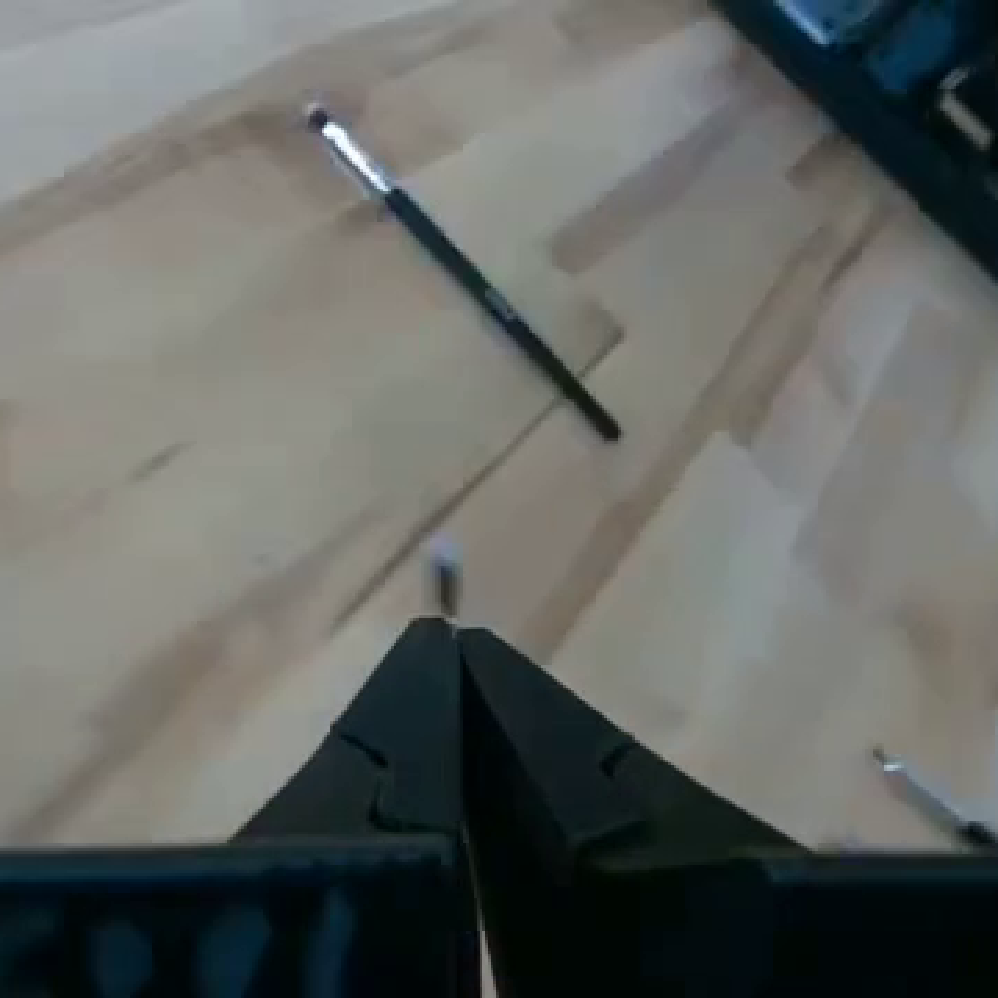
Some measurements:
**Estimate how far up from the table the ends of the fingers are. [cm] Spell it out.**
Nine centimetres.

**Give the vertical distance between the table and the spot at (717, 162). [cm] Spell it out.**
Zero centimetres.

